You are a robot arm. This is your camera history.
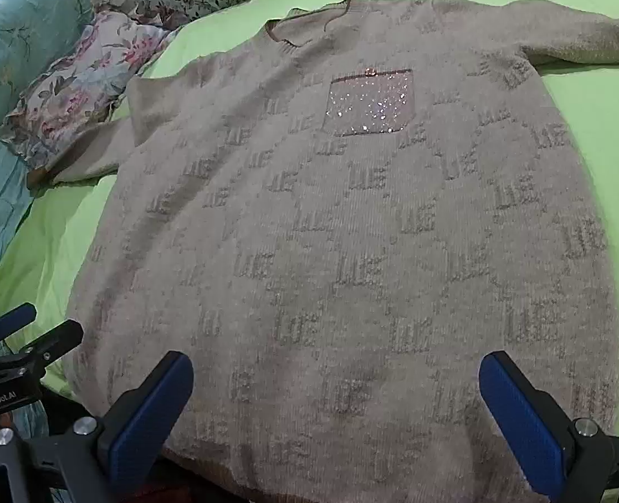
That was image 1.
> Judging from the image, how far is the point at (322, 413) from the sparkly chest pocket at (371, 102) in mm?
About 223 millimetres
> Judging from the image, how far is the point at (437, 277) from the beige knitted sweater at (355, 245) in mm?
About 52 millimetres
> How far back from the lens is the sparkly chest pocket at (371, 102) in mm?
About 250 millimetres
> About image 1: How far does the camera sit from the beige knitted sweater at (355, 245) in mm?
About 195 millimetres
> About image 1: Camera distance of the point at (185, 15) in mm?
About 607 millimetres
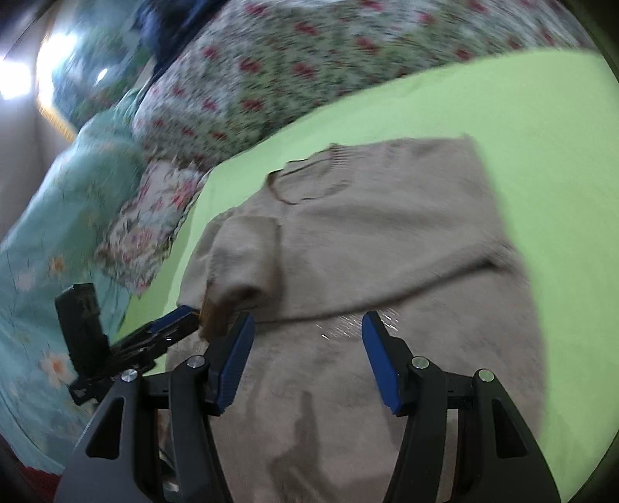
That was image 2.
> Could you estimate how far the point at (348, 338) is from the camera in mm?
About 187 millimetres
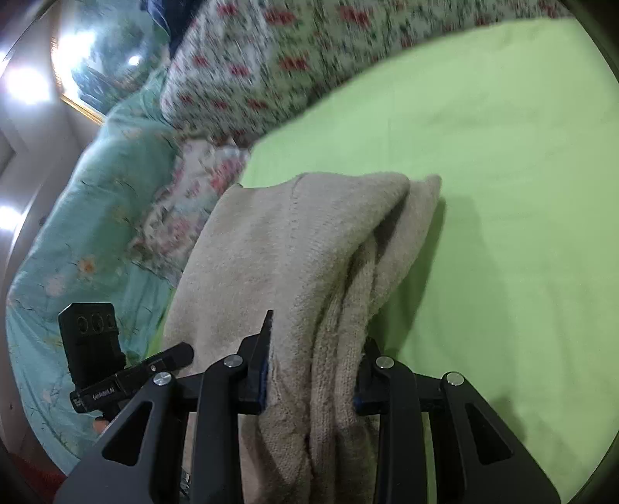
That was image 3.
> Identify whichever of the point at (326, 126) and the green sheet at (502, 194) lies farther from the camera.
The point at (326, 126)
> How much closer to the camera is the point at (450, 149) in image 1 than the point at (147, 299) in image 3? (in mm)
362 millimetres
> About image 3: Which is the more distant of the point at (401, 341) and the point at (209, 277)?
The point at (209, 277)
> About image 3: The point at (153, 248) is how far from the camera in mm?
About 569 millimetres
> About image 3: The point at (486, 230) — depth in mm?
About 119 millimetres
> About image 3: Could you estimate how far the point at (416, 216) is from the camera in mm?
About 122 millimetres
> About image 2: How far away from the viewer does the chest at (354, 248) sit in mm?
About 235 millimetres
